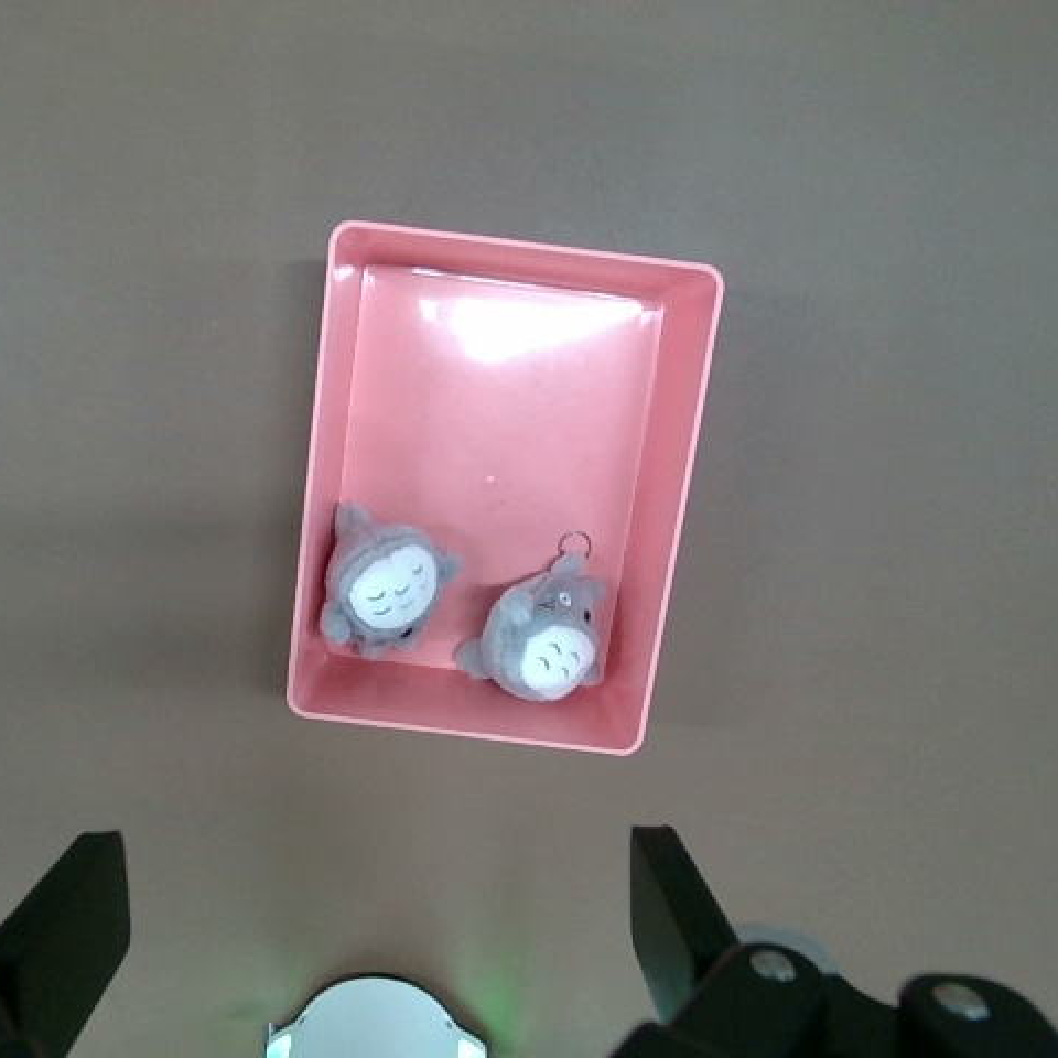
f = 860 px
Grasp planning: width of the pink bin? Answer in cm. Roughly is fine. 25
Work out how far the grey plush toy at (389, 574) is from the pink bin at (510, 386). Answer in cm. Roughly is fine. 16
